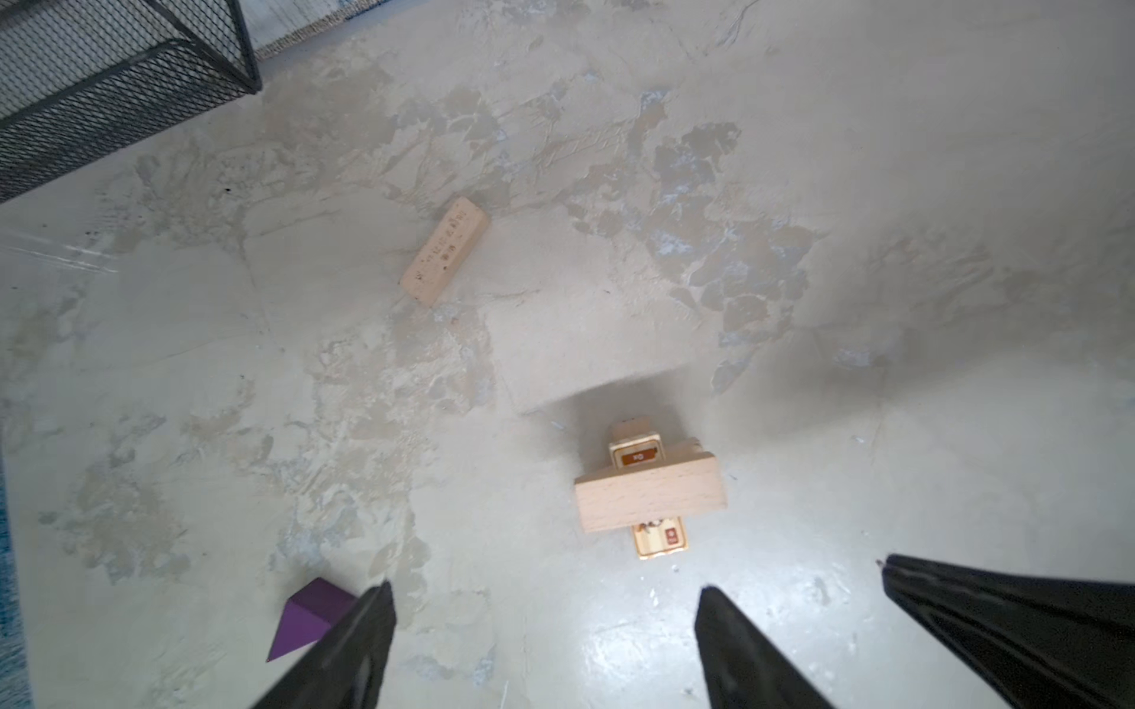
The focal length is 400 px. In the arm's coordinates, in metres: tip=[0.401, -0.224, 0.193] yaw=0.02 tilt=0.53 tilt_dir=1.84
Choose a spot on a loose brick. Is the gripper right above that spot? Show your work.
Loose brick: pixel (445, 257)
Spot straight below the gripper: (579, 434)
Error right in the image ≈ -0.092 m
Error up in the image ≈ 0.115 m
Image right, in the arm's axes = (cos(yaw), sin(yaw)) = (cos(0.02), sin(0.02)) = (1.000, 0.020)
Image up, in the arm's axes = (-sin(yaw), cos(yaw)) = (-0.020, 1.000)
Move = error right * image right + error up * image up = -0.092 * (1.000, 0.020) + 0.115 * (-0.020, 1.000) = (-0.094, 0.113) m
Target = tip + move = (0.401, -0.224) + (-0.094, 0.113) = (0.307, -0.111) m
Distance to move = sqrt((-0.094)^2 + 0.113^2) = 0.147 m
Lined up (within 0.02 m)? 0.147 >= 0.02, so no
